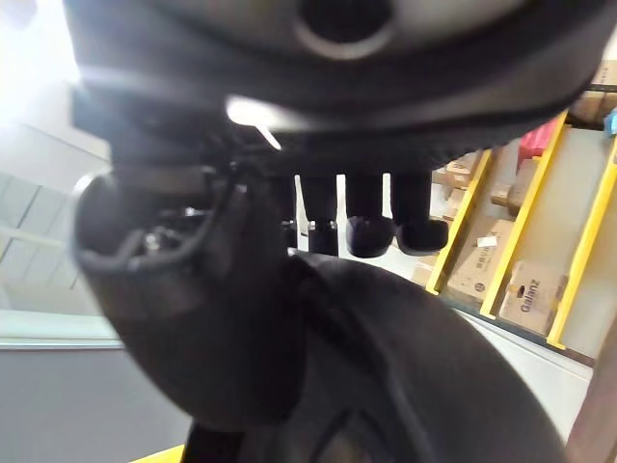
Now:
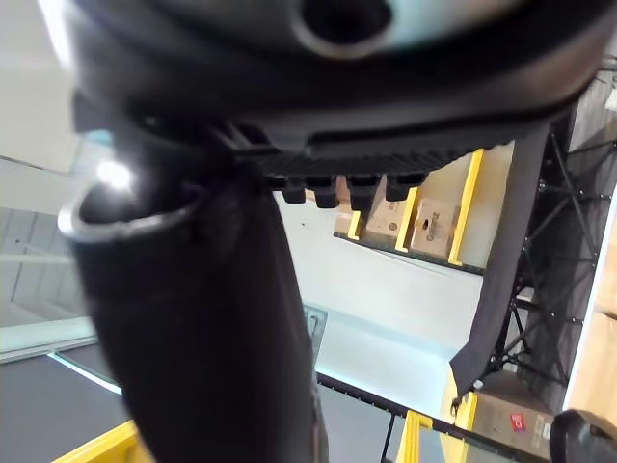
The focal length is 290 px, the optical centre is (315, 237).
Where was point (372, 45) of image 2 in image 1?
on the gripper
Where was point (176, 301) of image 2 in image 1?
moved
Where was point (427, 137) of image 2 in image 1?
on the gripper
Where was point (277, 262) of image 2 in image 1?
on the gripper
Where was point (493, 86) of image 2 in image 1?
on the gripper
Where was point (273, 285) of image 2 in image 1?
on the gripper
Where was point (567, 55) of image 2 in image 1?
on the gripper
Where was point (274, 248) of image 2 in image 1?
on the gripper
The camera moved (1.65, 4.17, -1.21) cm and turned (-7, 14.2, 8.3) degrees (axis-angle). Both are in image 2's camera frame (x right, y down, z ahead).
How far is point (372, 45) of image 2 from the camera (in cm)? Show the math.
Match in image 1: it moves with the camera, so can't triangulate
Estimated depth ≈ 5.0 cm
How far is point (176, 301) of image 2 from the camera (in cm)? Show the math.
Match in image 1: it moved, so can't triangulate
Estimated depth ≈ 5.5 cm
